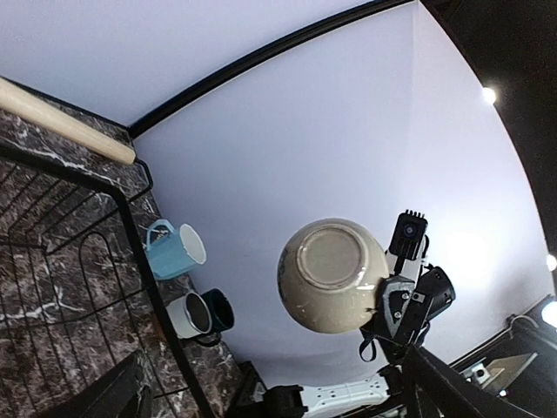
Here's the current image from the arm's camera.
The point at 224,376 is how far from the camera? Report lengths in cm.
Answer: 59.1
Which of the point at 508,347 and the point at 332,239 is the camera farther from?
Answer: point at 508,347
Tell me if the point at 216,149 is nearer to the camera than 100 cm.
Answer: Yes
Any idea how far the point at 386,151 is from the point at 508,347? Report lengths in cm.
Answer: 69.1
